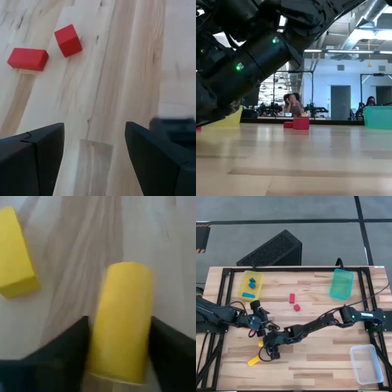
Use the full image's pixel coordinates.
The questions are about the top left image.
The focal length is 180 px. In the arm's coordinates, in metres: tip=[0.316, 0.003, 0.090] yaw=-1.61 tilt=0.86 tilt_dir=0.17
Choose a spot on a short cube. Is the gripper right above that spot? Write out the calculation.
Short cube: at (67, 39)
Going straight down, the gripper lands at: (109, 158)
Gap right in the picture ~ -0.042 m
Gap up in the picture ~ 0.157 m
Picture right, in the arm's axes = (cos(yaw), sin(yaw)) = (cos(-1.61), sin(-1.61)) = (-0.039, -0.999)
Picture up, in the arm's axes = (-sin(yaw), cos(yaw)) = (0.999, -0.039)
Move = gap right * picture right + gap up * picture up = -0.042 * (-0.039, -0.999) + 0.157 * (0.999, -0.039) = (0.158, 0.036) m
New position = tip + move = (0.316, 0.003) + (0.158, 0.036) = (0.474, 0.039) m
Distance to move = sqrt(0.158**2 + 0.036**2) = 0.162 m
Lined up (within 0.02 m)? 0.162 >= 0.02, so no
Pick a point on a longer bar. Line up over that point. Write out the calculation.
Longer bar: at (27, 59)
Going straight down, the gripper lands at: (109, 158)
Gap right in the picture ~ -0.111 m
Gap up in the picture ~ 0.150 m
Picture right, in the arm's axes = (cos(yaw), sin(yaw)) = (cos(-1.61), sin(-1.61)) = (-0.039, -0.999)
Picture up, in the arm's axes = (-sin(yaw), cos(yaw)) = (0.999, -0.039)
Move = gap right * picture right + gap up * picture up = -0.111 * (-0.039, -0.999) + 0.150 * (0.999, -0.039) = (0.154, 0.105) m
New position = tip + move = (0.316, 0.003) + (0.154, 0.105) = (0.470, 0.108) m
Distance to move = sqrt(0.154**2 + 0.105**2) = 0.186 m
Lined up already (within 0.02 m)? 0.186 >= 0.02, so no
